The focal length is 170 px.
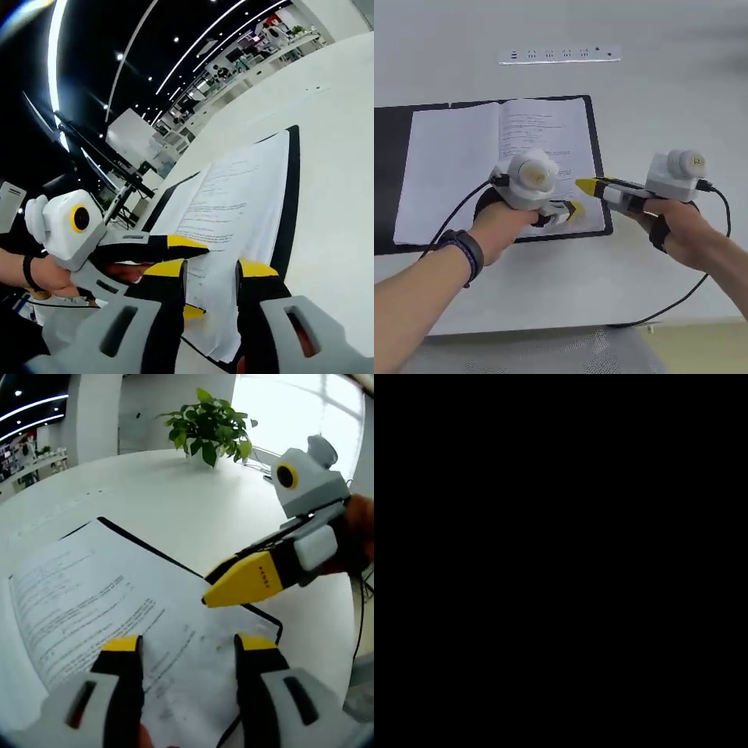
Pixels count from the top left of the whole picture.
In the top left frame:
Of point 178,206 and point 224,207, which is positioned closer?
point 224,207

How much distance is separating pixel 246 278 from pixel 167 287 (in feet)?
0.15

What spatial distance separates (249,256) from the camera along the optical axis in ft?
0.42

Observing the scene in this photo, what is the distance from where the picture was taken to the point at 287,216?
0.13 m

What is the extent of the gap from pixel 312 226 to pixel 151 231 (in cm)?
38.7

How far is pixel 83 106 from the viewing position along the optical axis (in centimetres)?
300.5

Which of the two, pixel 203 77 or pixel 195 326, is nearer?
pixel 195 326

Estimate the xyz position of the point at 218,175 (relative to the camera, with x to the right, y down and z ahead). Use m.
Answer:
(0.058, -0.022, 0.300)

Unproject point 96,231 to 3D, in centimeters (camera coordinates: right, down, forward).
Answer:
(-10.1, 4.7, 15.9)

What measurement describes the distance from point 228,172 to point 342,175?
19.1 centimetres

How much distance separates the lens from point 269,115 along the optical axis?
31.7cm

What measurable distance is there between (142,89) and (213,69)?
253.8cm

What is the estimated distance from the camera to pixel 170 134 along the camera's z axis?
132.54 inches

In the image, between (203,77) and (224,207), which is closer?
(224,207)

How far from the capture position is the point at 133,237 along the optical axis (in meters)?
0.19

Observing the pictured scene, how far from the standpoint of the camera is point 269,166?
0.645 feet

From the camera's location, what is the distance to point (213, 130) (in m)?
0.67
